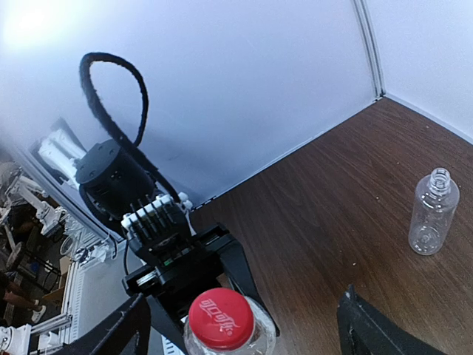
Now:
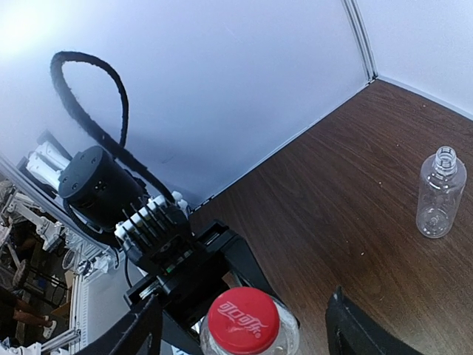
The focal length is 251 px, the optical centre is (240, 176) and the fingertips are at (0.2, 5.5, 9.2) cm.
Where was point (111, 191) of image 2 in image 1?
[125, 181]
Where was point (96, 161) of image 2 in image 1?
[114, 153]
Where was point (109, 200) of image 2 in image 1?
[124, 190]
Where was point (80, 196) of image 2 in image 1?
[97, 183]
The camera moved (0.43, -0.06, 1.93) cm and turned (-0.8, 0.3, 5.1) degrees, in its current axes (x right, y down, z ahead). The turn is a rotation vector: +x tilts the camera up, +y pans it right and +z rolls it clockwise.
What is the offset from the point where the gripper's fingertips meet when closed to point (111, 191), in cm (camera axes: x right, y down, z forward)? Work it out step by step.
Same point in image 1: (125, 181)
Lens distortion: too large to triangulate
Depth by eye ~ 18.3 cm
Right of the camera ~ -10.3 cm
Down from the camera ~ 1.2 cm
Offset = (right, down, depth) - fingertips = (-10.3, 1.2, 18.3) - (0.2, 5.5, 9.2) = (-10.5, -4.3, 9.1) cm
Between the fingers? no
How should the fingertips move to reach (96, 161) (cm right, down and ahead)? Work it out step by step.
Same point in image 1: (114, 153)
Lens distortion: too large to triangulate
Depth by eye ~ 17.9 cm
Right of the camera ~ -11.6 cm
Down from the camera ~ -1.2 cm
Offset = (right, down, depth) - fingertips = (-11.6, -1.2, 17.9) - (0.2, 5.5, 9.2) = (-11.8, -6.7, 8.7) cm
Between the fingers? no
